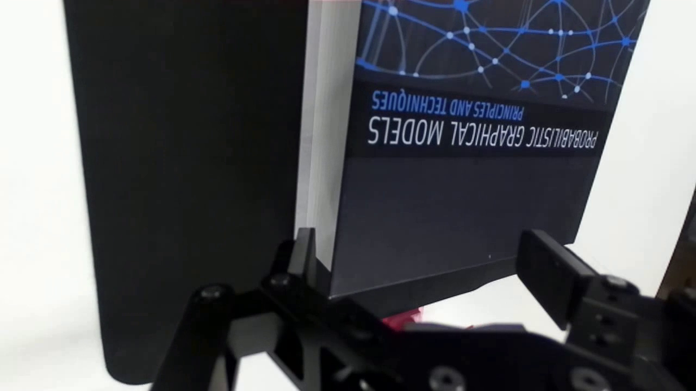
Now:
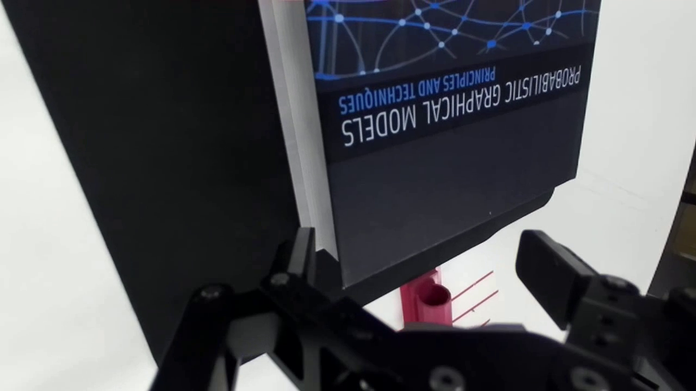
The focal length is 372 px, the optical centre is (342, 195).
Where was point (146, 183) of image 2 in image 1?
[146, 137]
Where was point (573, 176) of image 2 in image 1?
[571, 241]
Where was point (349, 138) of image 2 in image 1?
[374, 135]
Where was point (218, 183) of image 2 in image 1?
[222, 159]
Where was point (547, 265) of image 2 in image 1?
on the gripper
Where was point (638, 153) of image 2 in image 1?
[624, 241]
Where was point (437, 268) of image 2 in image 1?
[420, 309]
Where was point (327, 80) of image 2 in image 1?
[367, 69]
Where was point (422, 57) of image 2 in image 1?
[460, 76]
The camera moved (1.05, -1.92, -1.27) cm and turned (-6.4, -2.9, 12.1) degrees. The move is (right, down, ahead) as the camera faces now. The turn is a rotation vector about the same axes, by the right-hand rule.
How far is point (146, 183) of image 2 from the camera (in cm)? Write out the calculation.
Same point in image 1: (146, 137)
Lens distortion: small
With the camera's turn undone = (146, 137) rotated by (6.4, 2.9, -12.1) degrees = (154, 136)
Shift in y = 136 - 183 = -47 px
Pixels from centre = 136 - 195 = -59 px
Depth = (focal length · move down - pixels from centre · move ahead) / shift = (372 · (-1.92) - (-59) · (-1.27)) / (-47) = (-714.24 - 74.93) / (-47) = -789.17 / (-47) = 16.8 cm
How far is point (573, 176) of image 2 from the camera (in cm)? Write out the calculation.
Same point in image 1: (571, 241)
Lens distortion: small
With the camera's turn undone = (571, 241) rotated by (6.4, 2.9, -12.1) degrees = (598, 148)
Shift in y = 148 - 176 = -28 px
Pixels from centre = 148 - 195 = -47 px
Depth = (focal length · move down - pixels from centre · move ahead) / shift = (372 · (-1.92) - (-47) · (-1.27)) / (-28) = (-714.24 - 59.69) / (-28) = -773.93 / (-28) = 27.6 cm
